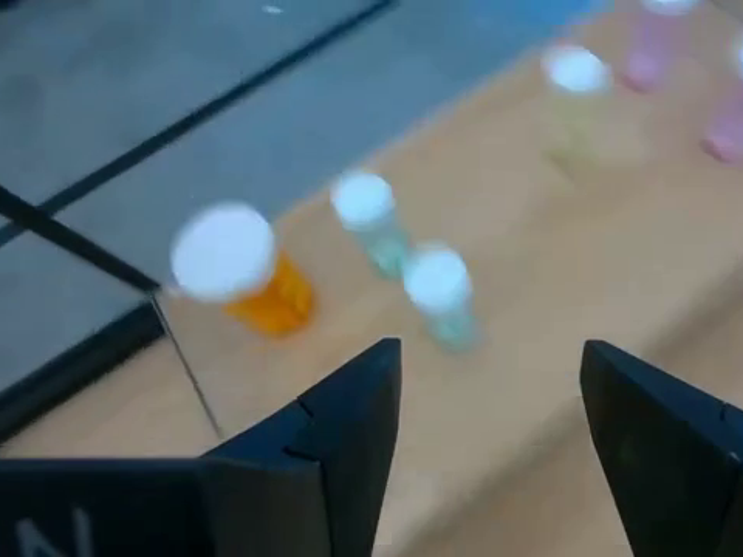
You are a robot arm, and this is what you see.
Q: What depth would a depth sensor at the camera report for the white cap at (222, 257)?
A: Seen from the camera, the white cap at (222, 257) lies at a depth of 218mm.
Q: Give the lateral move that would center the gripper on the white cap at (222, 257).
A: The off-center distance of the white cap at (222, 257) from the gripper centerline is 108mm to the left.
